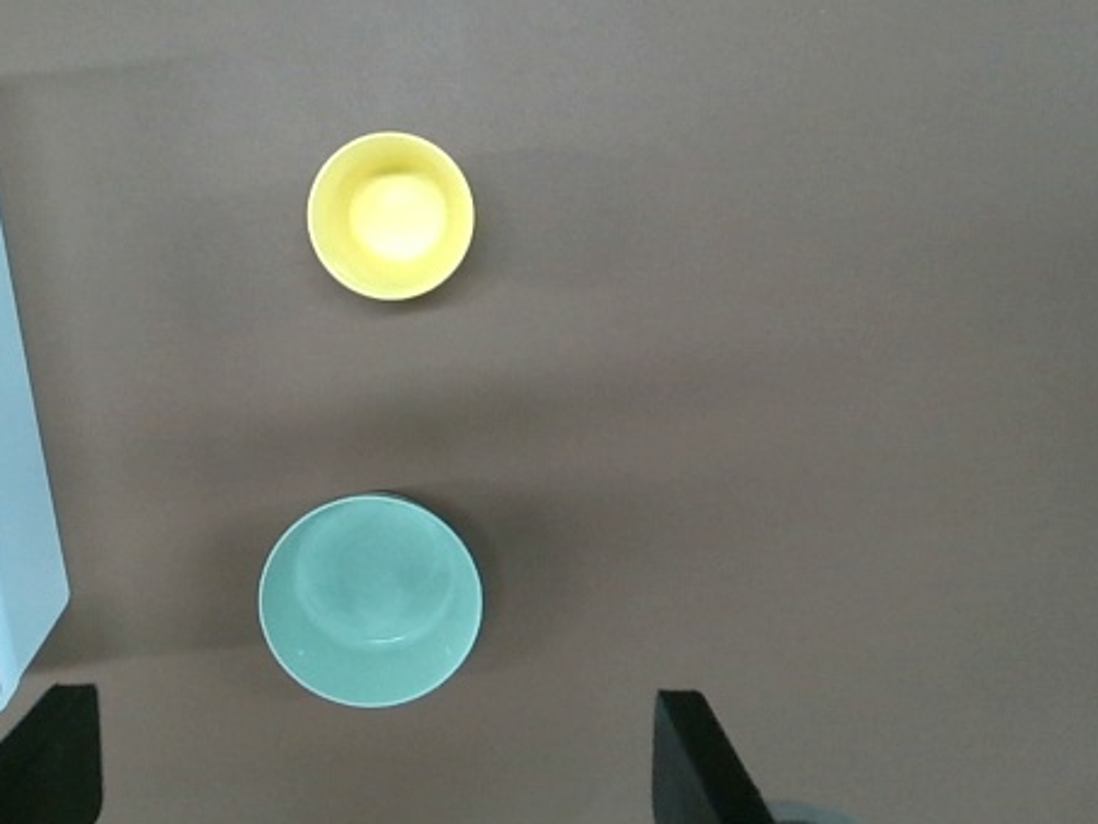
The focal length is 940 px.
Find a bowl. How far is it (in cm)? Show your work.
Pixel: (374, 597)
Endpoints: (293, 525), (448, 679)
Span in pixels = √((448 − 293)² + (679 − 525)²) = 218 px
Physical span ≈ 12.2 cm
Distance from the camera = focal length × physical span / span in pixels = 940 × 12.2 / 218 = 52.6 cm
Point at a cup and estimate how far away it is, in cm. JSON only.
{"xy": [391, 216], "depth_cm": 50.7}
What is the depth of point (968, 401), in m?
0.534
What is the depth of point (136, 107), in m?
0.504
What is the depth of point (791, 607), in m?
0.553
